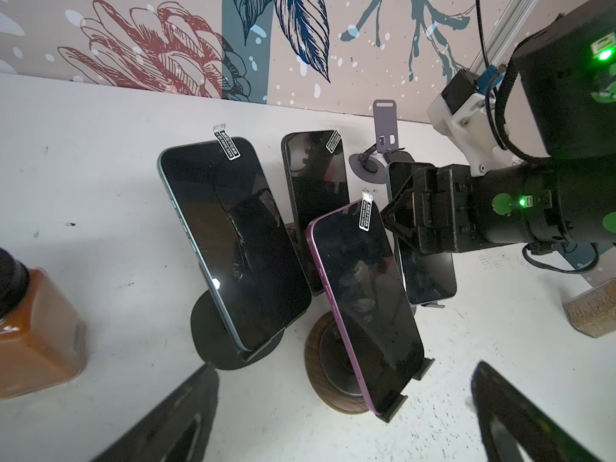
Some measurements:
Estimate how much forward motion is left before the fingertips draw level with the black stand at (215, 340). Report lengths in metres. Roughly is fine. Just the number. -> 0.11
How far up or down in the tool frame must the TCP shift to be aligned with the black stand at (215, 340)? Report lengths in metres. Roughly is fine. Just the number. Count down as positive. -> 0.10
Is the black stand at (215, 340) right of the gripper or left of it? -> left
